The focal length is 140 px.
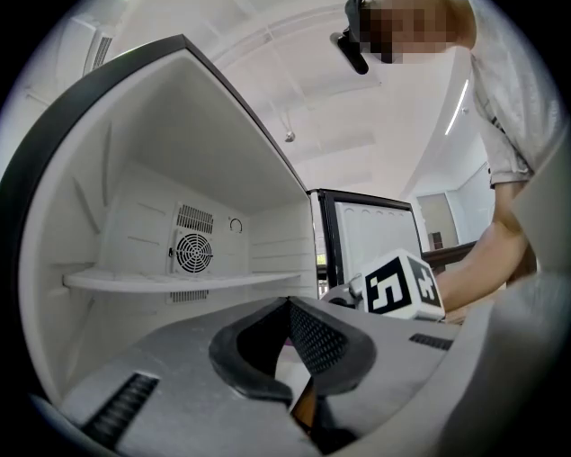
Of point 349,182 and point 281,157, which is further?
point 349,182

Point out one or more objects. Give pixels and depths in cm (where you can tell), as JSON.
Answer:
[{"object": "shelf", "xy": [178, 282]}, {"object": "round fan grille", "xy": [190, 253], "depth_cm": 24.0}]

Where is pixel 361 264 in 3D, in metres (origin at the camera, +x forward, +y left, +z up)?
(0.322, -0.200, -0.093)

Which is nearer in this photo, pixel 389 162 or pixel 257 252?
pixel 257 252

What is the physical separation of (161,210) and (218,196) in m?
0.134

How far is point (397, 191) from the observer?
2434mm

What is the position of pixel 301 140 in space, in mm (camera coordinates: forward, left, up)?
(2208, -294, 1598)

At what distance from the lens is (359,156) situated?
7.987 ft

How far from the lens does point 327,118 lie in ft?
5.845

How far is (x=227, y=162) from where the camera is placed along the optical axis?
21.2cm

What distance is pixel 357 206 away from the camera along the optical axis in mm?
369

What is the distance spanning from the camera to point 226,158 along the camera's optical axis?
20.3cm

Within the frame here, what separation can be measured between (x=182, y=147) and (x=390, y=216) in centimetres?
56.3

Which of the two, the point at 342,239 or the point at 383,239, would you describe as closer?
the point at 342,239

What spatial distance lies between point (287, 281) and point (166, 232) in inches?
11.34

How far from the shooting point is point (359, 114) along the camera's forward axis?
1636 mm

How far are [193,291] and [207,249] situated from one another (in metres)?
0.097

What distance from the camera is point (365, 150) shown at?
2288 mm
